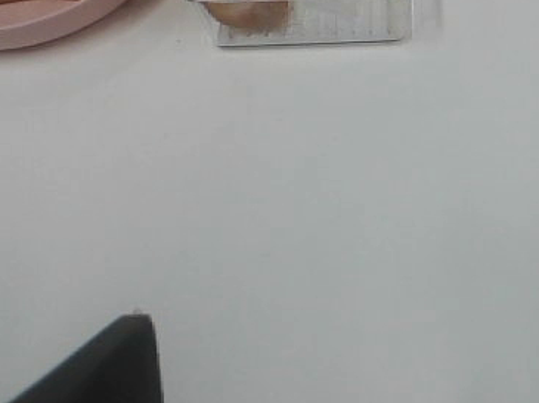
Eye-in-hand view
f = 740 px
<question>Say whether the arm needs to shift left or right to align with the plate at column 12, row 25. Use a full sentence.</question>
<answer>In the photo, the plate at column 12, row 25 is found to the left of the gripper.</answer>
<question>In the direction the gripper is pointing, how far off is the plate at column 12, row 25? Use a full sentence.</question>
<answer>To be level with the plate at column 12, row 25, the gripper must still advance 33.4 cm.</answer>
